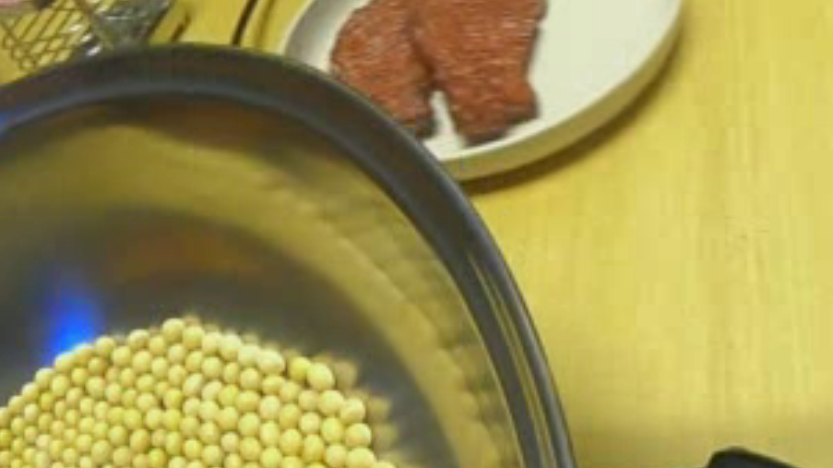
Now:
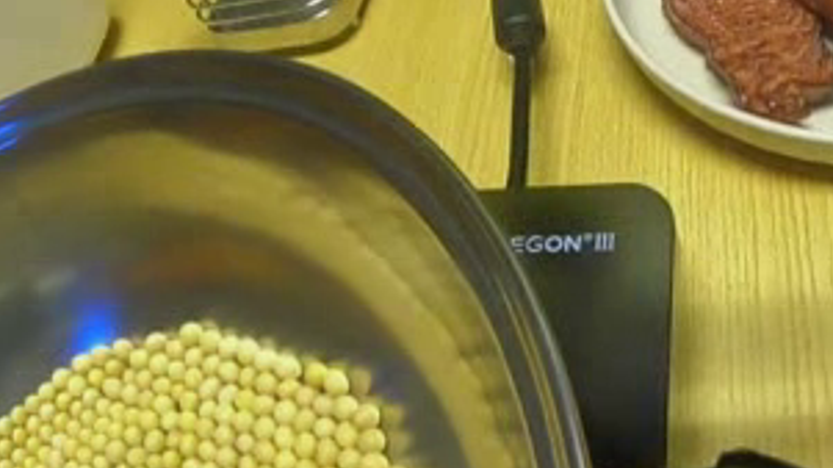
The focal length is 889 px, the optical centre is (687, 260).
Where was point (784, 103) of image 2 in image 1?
hidden
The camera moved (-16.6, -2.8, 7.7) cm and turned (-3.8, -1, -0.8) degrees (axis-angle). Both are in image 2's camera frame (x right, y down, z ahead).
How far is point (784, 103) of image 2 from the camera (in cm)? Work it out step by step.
Same point in image 1: hidden, so can't triangulate
Depth: about 29.8 cm
